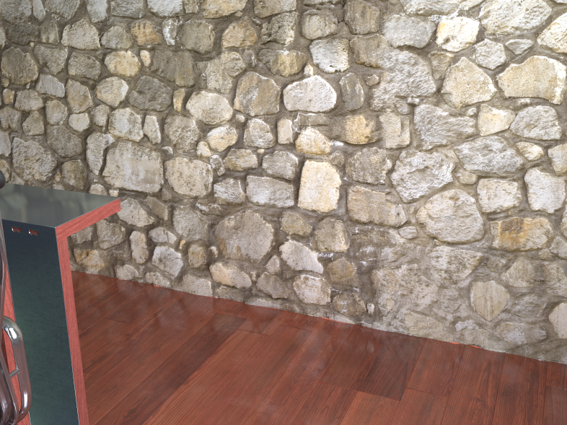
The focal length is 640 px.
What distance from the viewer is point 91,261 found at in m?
3.14

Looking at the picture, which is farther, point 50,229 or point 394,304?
point 394,304

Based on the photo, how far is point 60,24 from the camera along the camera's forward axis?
2.79 metres

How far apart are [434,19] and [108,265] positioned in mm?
1909

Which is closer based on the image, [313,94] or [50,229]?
[50,229]

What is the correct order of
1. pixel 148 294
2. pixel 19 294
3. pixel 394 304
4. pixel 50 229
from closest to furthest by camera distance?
pixel 50 229, pixel 19 294, pixel 394 304, pixel 148 294

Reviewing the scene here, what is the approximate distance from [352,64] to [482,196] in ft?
2.17

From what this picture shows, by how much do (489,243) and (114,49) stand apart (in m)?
1.72

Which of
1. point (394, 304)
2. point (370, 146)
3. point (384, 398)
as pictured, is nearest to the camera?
point (384, 398)

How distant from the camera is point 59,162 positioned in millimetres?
3045

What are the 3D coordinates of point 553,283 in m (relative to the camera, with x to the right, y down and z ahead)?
(0.94, 0.24, 2.26)

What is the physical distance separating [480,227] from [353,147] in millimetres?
541

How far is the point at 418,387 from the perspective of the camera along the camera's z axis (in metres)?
2.23

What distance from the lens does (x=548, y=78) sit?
2058 millimetres

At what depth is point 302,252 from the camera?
2.63 m

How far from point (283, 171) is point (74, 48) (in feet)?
3.67

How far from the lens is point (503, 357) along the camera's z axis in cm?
239

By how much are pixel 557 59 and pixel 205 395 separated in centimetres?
160

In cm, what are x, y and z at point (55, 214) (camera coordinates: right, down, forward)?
(-63, 1, 176)

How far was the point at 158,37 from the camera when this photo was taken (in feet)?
8.55

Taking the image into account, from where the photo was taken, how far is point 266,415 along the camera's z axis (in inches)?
82.9

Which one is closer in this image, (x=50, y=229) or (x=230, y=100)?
(x=50, y=229)

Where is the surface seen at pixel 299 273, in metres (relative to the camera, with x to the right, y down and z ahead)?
(0.06, 0.25, 2.68)
